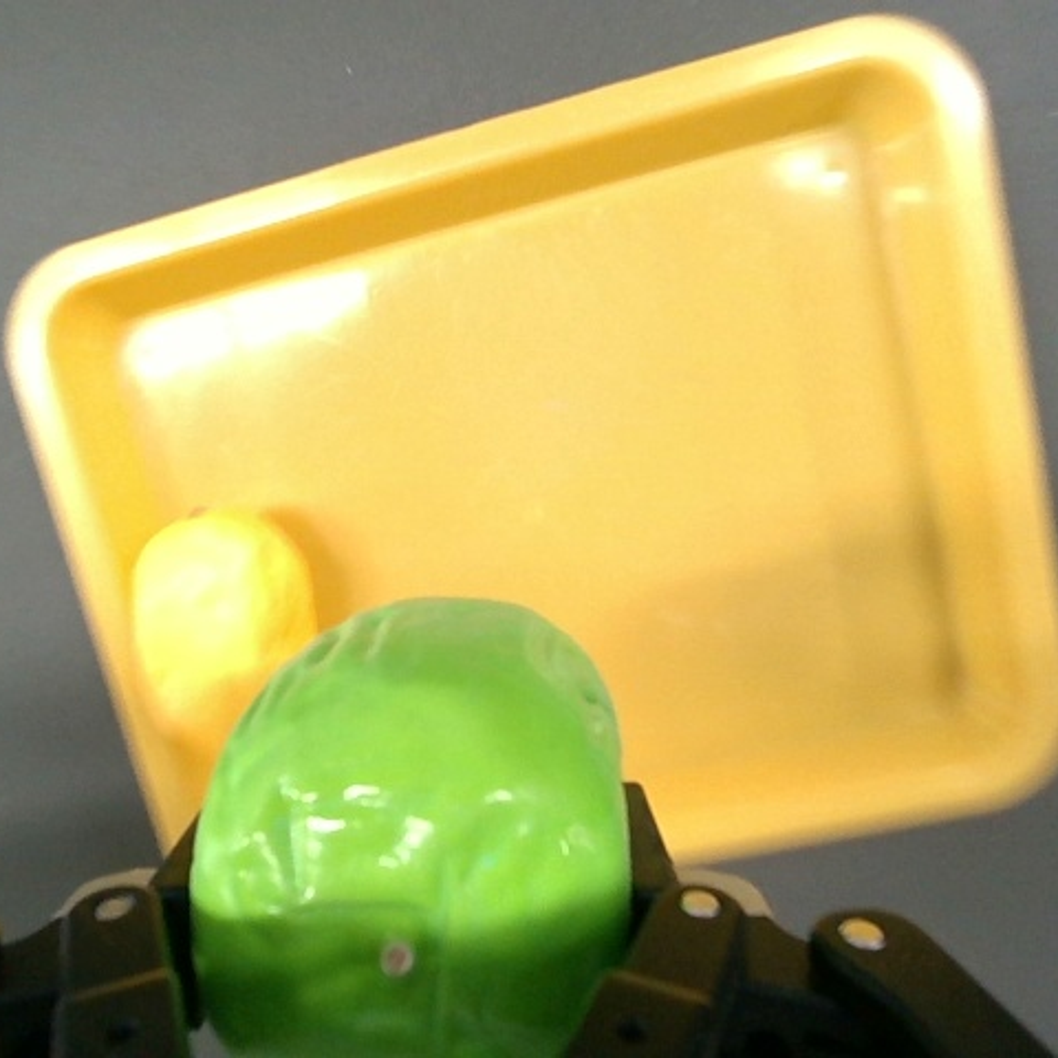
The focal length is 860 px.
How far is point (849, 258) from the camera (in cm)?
29.1
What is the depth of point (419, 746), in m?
0.11
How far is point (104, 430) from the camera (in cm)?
30.5
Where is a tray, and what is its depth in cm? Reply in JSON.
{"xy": [651, 358], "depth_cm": 30.1}
